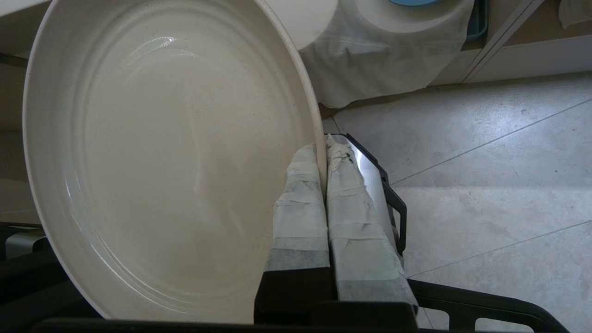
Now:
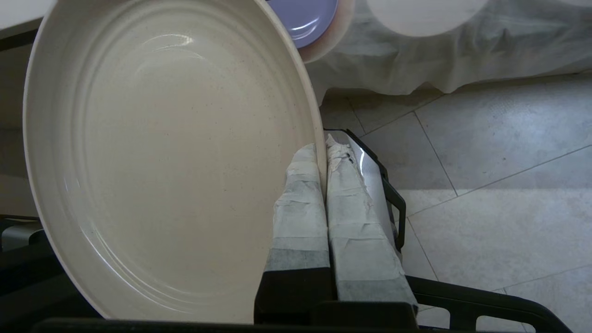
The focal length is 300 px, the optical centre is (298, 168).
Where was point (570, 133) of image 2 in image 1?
[460, 136]
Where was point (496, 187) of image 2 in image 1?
[401, 185]
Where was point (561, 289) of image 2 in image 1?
[455, 277]
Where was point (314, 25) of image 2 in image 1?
hidden
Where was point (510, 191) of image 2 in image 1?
[413, 189]
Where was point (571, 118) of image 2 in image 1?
[461, 123]
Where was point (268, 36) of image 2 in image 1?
moved
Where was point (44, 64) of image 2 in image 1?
moved
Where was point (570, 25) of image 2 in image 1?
[392, 46]
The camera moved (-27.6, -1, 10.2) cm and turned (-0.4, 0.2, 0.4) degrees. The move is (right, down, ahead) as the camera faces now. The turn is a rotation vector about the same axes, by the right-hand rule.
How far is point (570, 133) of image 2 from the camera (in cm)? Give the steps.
In image 1: (460, 136)
Lens distortion: small
With the camera's turn undone = (460, 136) rotated by (0.4, -0.2, -0.4) degrees = (459, 133)
Parallax in x = 459 - 570 = -111 px
Pixels from centre = 459 - 298 = 161 px
Depth = (focal length · move right - pixels from centre · move ahead) / parallax = (300 · (-27.6) - 161 · 10.2) / (-111) = (-8280 - 1642.2) / (-111) = -9922.2 / (-111) = 89.4 cm
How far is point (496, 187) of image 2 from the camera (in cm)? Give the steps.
In image 1: (401, 185)
Lens distortion: small
With the camera's turn undone = (401, 185) rotated by (0.4, -0.2, -0.4) degrees = (400, 182)
Parallax in x = 400 - 496 = -96 px
Pixels from centre = 400 - 298 = 102 px
Depth = (focal length · move right - pixels from centre · move ahead) / parallax = (300 · (-27.6) - 102 · 10.2) / (-96) = (-8280 - 1040.4) / (-96) = -9320.4 / (-96) = 97.1 cm
